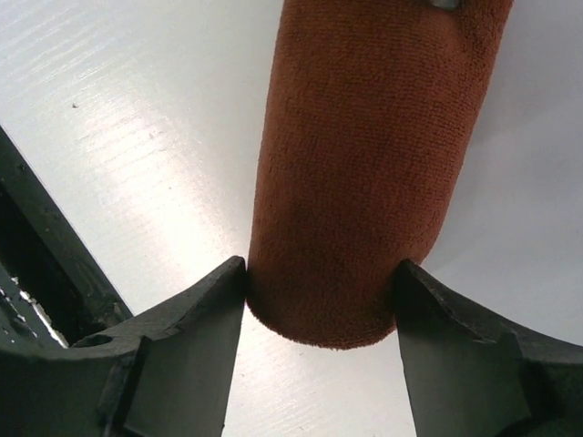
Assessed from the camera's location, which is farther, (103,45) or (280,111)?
(103,45)

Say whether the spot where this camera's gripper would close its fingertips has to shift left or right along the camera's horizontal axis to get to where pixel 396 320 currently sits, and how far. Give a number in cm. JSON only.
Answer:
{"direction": "right", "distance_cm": 2.5}

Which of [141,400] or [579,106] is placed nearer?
[141,400]

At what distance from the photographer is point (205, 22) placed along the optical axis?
6.21 inches

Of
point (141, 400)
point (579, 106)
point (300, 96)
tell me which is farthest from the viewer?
point (579, 106)

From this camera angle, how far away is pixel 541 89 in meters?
0.156

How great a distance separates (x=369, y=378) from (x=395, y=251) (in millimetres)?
95

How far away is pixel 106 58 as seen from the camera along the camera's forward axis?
0.535ft

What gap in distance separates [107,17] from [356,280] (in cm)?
14.0

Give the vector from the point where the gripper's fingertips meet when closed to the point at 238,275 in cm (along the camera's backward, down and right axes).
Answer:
(1.7, 0.2, -2.8)

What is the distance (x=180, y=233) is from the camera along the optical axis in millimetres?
179

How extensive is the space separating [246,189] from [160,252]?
0.049 m

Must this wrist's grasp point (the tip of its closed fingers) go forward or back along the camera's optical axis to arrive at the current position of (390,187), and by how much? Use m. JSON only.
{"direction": "back", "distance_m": 0.028}

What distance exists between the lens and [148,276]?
7.26 inches

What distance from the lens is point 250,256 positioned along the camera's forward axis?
13.6 cm

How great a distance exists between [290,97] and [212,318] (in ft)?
0.223

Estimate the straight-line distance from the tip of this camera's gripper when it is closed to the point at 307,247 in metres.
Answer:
0.025

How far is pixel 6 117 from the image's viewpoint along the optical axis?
171mm

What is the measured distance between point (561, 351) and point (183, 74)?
15.7cm

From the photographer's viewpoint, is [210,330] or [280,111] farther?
[280,111]

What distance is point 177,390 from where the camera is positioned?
7.9 cm

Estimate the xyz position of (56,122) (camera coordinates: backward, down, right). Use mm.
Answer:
(-170, -40, -97)

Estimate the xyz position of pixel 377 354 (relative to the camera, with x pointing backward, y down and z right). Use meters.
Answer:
(-0.189, 0.066, 0.042)

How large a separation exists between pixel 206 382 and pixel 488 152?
0.143 meters

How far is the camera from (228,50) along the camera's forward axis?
16.0 cm

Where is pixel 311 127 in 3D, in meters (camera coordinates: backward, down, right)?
(-0.119, -0.028, 0.006)

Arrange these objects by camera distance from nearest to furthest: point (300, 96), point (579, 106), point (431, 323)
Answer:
point (431, 323) < point (300, 96) < point (579, 106)
